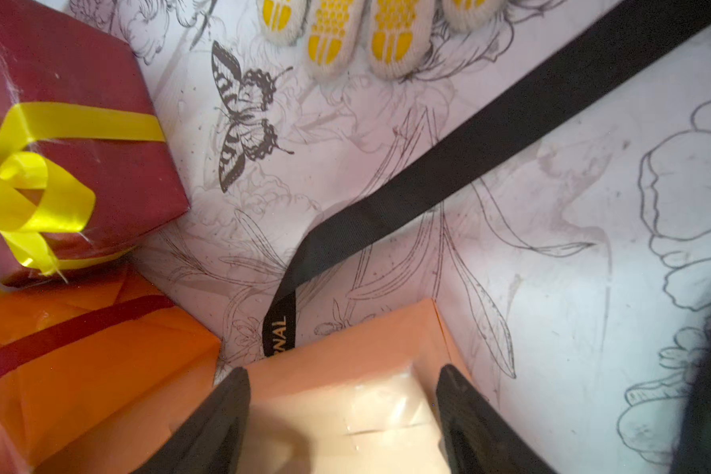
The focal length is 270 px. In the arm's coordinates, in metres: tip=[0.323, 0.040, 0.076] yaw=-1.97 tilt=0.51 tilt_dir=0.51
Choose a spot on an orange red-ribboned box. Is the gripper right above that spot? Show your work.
Orange red-ribboned box: at (90, 369)
Spot straight below the gripper: (392, 304)
Offset right in the image: about -0.163 m
Offset up in the image: about -0.038 m
Image right, in the arm's axes = (cos(yaw), sin(yaw)) = (cos(-1.97), sin(-1.97)) = (-0.389, -0.921)
Image up, in the arm's axes = (-sin(yaw), cos(yaw)) = (0.921, -0.389)
Move = offset right * image right + offset up * image up = -0.163 * (-0.389, -0.921) + (-0.038) * (0.921, -0.389) = (0.028, 0.165) m
New position = tip + move = (0.323, 0.040) + (0.028, 0.165) = (0.351, 0.205) m
Distance to move = sqrt(0.028^2 + 0.165^2) = 0.167 m
Lined up (within 0.02 m)? 0.167 >= 0.02, so no
